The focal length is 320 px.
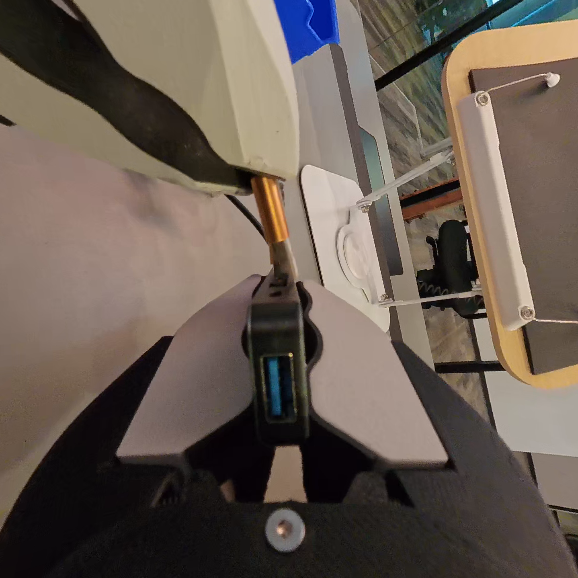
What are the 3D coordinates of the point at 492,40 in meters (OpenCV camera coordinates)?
(0.191, -0.232, 0.326)

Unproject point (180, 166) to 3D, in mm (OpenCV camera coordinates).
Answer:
(-26, -28, 78)

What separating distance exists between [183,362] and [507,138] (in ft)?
1.178

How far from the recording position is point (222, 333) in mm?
94

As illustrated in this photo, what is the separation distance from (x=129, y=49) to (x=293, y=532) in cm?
8.1

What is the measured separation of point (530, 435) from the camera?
12.918 feet

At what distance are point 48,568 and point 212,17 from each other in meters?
0.084

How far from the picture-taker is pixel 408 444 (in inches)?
2.55

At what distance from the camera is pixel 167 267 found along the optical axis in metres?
0.220

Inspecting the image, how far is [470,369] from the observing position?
1.866 metres

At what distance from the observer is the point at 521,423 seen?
3970 mm

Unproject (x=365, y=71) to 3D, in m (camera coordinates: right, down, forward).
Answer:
(0.143, -0.410, 0.648)

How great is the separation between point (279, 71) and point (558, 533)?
3.63 inches

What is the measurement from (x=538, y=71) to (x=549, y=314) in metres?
0.231

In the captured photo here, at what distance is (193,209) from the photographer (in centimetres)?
24.9

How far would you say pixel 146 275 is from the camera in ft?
0.682

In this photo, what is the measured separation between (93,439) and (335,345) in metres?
0.061

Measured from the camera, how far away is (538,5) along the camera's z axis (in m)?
4.441
